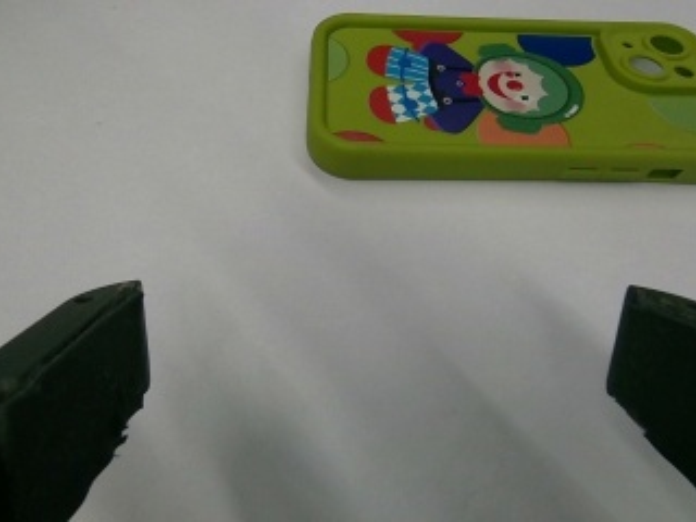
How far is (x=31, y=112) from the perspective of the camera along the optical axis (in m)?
0.173

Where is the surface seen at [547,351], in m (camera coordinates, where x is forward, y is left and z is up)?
(0.130, -0.054, -0.025)

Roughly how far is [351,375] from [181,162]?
9.4cm

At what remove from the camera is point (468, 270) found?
143 mm

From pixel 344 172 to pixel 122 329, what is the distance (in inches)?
3.82

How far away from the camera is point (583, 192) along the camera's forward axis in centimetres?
16.0

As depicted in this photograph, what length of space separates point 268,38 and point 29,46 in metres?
0.101

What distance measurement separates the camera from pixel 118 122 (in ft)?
0.560

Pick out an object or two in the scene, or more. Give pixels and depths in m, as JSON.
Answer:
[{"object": "green phone", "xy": [533, 96], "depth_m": 0.169}]

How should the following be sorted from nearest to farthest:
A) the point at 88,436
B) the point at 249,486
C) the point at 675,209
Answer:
the point at 88,436 → the point at 249,486 → the point at 675,209

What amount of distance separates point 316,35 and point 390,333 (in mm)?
120

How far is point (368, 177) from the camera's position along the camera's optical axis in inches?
6.21

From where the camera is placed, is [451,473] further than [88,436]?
Yes

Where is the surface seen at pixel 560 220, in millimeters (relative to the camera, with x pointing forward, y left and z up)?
(154, -68, 13)

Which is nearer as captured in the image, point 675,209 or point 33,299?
point 33,299

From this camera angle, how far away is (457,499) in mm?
110

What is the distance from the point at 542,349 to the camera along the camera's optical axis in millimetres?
130

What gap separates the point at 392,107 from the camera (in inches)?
6.38
